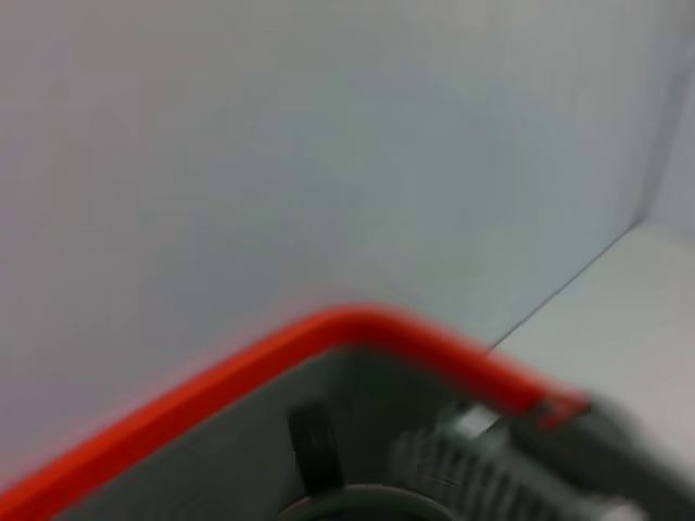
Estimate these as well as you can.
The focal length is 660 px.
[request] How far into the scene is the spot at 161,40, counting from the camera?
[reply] 234 mm
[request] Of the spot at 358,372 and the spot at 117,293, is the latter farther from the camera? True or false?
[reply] false
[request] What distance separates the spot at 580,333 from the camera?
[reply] 625 mm
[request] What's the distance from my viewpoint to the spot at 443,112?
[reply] 382 mm
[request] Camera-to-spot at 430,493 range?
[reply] 420 mm
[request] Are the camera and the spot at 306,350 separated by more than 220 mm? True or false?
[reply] true
